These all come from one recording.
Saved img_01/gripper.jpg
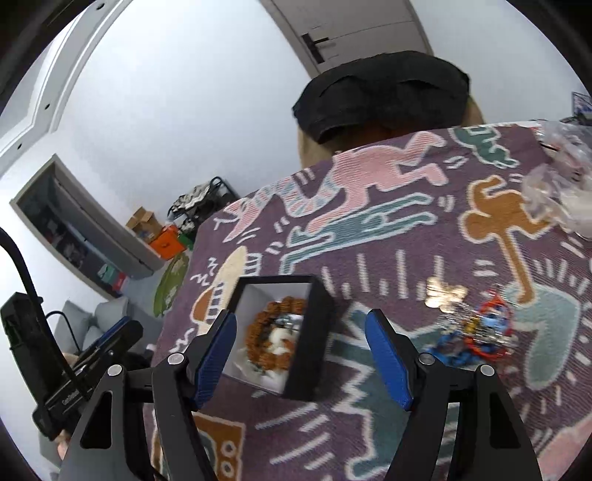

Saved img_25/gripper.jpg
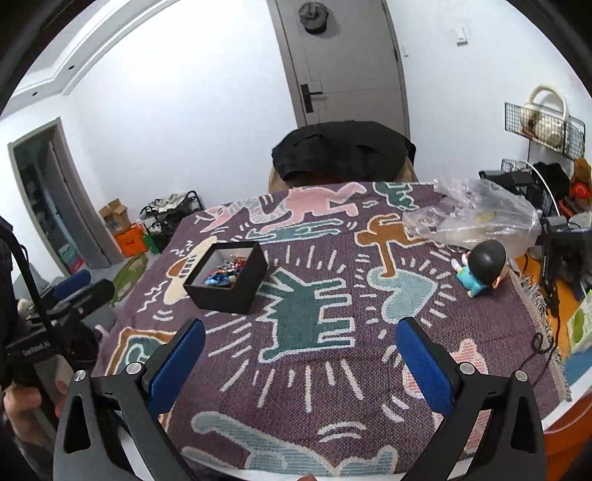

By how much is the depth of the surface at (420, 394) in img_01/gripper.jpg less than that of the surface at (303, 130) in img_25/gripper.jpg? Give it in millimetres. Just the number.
695
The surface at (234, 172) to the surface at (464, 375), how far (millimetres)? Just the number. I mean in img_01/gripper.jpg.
1931
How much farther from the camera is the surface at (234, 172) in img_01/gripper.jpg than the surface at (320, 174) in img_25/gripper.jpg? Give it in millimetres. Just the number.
1006
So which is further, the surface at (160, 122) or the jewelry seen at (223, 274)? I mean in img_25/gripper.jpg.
surface at (160, 122)
